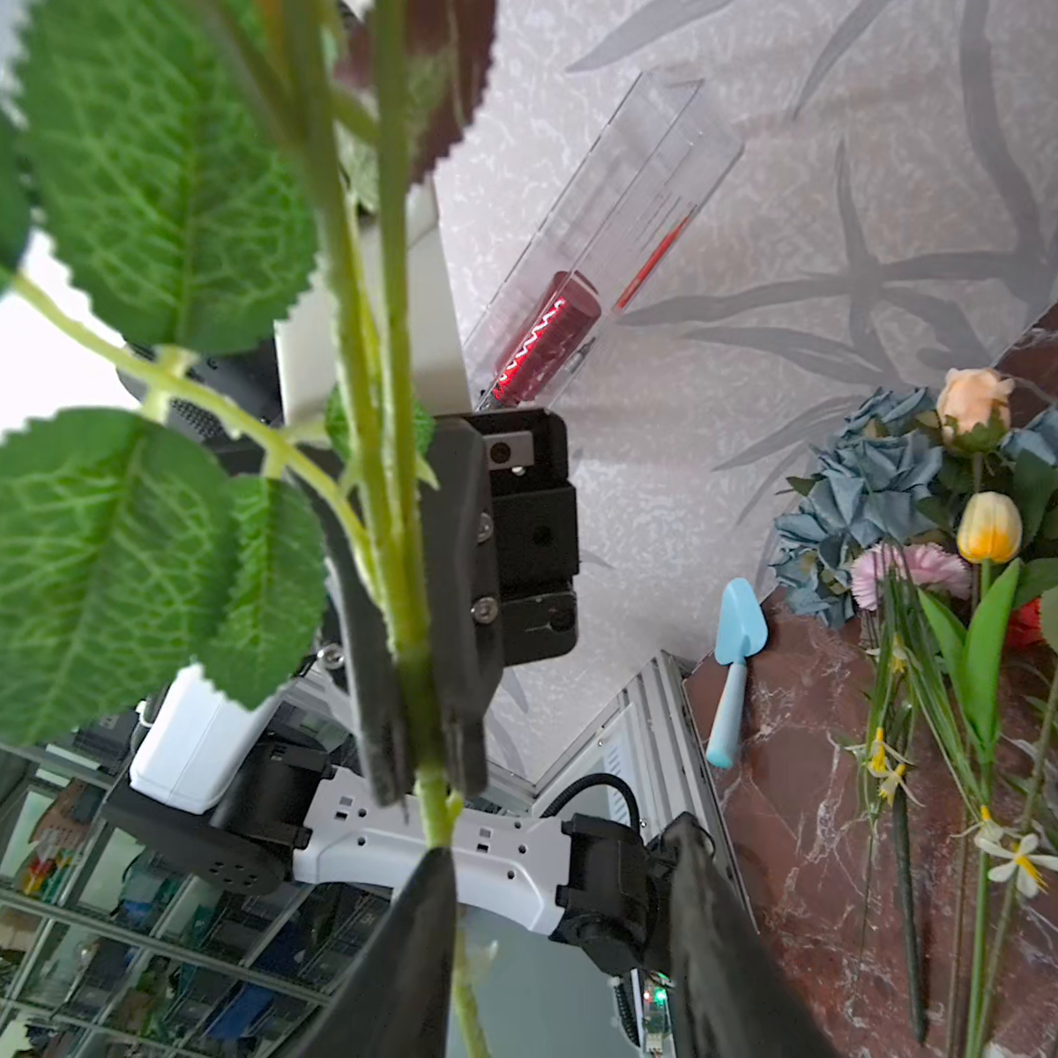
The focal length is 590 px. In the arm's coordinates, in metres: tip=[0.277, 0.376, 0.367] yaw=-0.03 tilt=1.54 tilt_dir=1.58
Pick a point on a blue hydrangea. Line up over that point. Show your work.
Blue hydrangea: pixel (867, 488)
Going straight down, the gripper lands at: (562, 872)
Offset right in the image ≈ 0.059 m
Offset up in the image ≈ 0.320 m
Image right, in the arm's axes = (cos(yaw), sin(yaw)) = (cos(-0.03), sin(-0.03)) = (1.000, -0.030)
Image up, in the arm's axes = (-sin(yaw), cos(yaw)) = (0.030, 1.000)
Move = offset right × image right + offset up × image up = 0.059 × (1.000, -0.030) + 0.320 × (0.030, 1.000) = (0.069, 0.318) m
Goal = tip + move = (0.277, 0.376) + (0.069, 0.318) = (0.346, 0.694) m
Distance to move = √(0.069² + 0.318²) = 0.325 m
Lined up to begin with (within 0.02 m)? 0.325 ≥ 0.02, so no
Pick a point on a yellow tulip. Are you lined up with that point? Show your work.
Yellow tulip: pixel (990, 529)
Going straight down, the gripper lands at: (562, 872)
Offset right in the image ≈ 0.092 m
Offset up in the image ≈ 0.278 m
Image right, in the arm's axes = (cos(yaw), sin(yaw)) = (cos(-0.03), sin(-0.03)) = (1.000, -0.030)
Image up, in the arm's axes = (-sin(yaw), cos(yaw)) = (0.030, 1.000)
Move = offset right × image right + offset up × image up = 0.092 × (1.000, -0.030) + 0.278 × (0.030, 1.000) = (0.100, 0.275) m
Goal = tip + move = (0.277, 0.376) + (0.100, 0.275) = (0.377, 0.651) m
Distance to move = √(0.100² + 0.275²) = 0.293 m
Lined up (within 0.02 m)? 0.293 ≥ 0.02, so no
